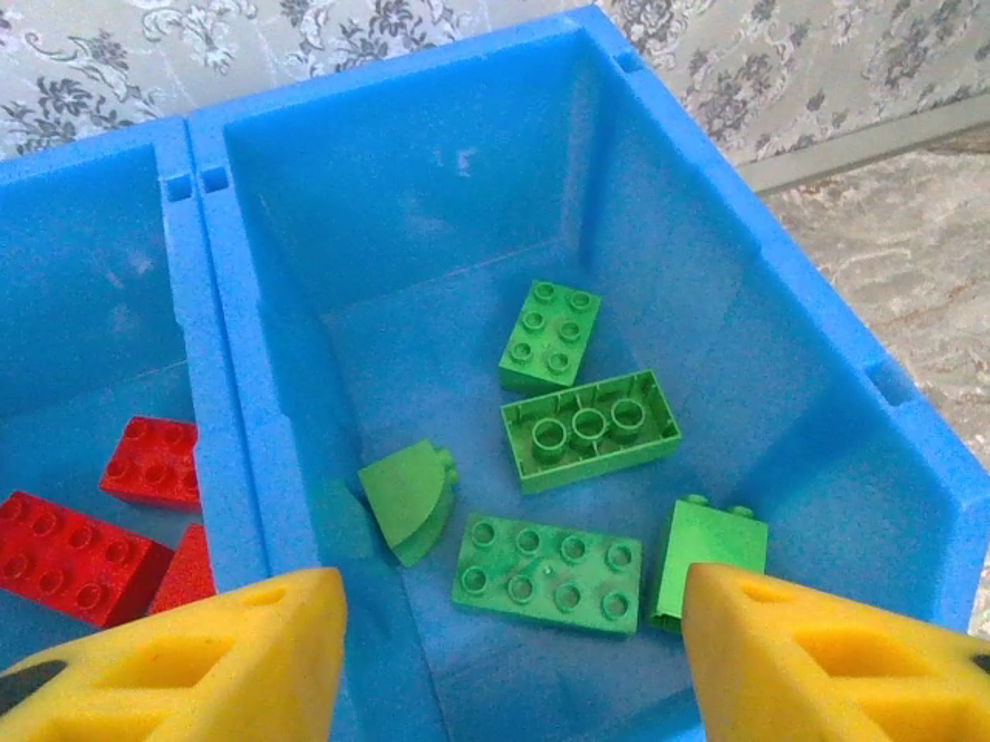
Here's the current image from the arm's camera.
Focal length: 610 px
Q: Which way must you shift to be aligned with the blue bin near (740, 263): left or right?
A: I'd say right.
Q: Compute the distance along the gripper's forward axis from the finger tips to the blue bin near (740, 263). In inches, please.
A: 4.1 in from the fingertips.
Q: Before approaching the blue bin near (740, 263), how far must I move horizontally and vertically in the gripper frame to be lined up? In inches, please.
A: You'd move 2.6 in to the right and 1.0 in up.
